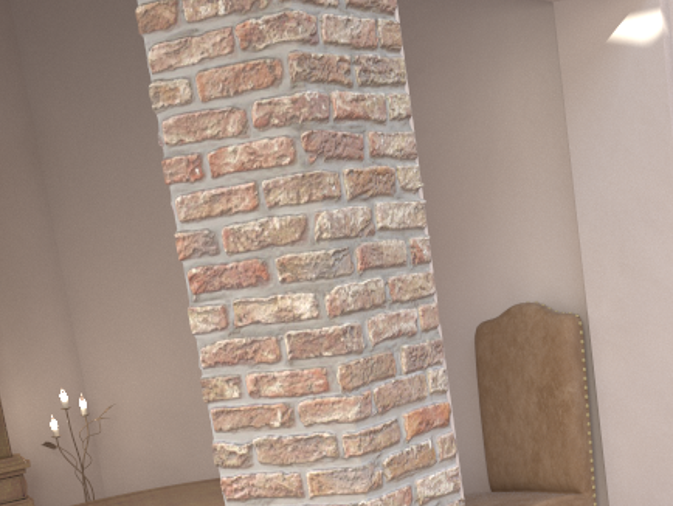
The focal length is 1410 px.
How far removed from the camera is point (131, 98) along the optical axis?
628 centimetres

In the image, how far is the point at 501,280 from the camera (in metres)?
5.40

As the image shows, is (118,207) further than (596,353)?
Yes

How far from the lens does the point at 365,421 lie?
3.07m

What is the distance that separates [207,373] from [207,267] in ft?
0.77

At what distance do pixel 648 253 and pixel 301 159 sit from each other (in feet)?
7.41

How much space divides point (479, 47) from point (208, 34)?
2.40m

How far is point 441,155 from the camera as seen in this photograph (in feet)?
18.1

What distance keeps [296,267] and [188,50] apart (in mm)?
502

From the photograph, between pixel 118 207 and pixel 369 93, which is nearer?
pixel 369 93

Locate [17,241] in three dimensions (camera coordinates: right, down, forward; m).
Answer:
(-1.34, -0.02, 6.38)

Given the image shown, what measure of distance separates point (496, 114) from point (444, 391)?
220 cm

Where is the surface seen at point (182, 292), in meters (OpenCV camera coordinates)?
(-0.65, 0.18, 6.22)

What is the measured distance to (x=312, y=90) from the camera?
10.0 ft

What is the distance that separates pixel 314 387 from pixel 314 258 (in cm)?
27

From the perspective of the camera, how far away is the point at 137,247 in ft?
20.8

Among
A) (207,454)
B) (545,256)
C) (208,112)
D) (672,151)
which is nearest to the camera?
(208,112)

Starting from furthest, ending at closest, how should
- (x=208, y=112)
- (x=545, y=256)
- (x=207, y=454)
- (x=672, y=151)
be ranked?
1. (x=207, y=454)
2. (x=545, y=256)
3. (x=672, y=151)
4. (x=208, y=112)

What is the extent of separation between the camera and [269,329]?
3.13 meters

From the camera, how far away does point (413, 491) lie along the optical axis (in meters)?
3.19

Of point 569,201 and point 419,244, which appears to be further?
point 569,201

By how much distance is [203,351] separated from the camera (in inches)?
127

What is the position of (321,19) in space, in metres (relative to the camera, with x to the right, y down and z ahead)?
(-0.02, -0.47, 3.12)
